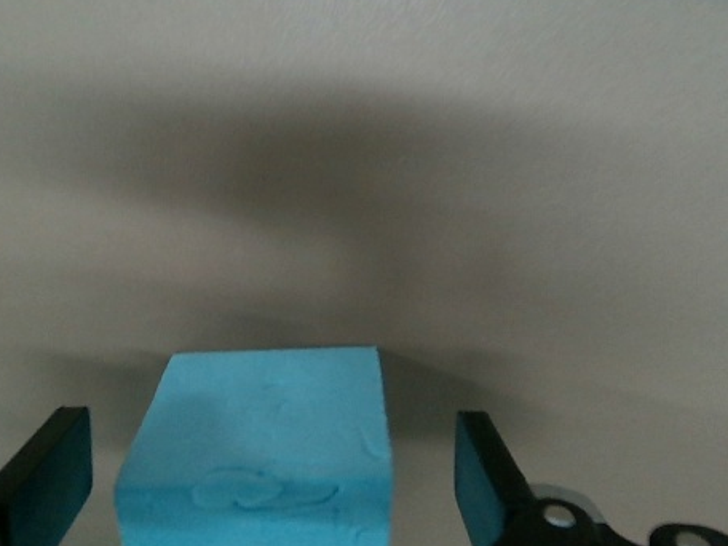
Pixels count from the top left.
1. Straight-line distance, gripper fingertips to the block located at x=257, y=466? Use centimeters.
The gap is 2.9 cm.
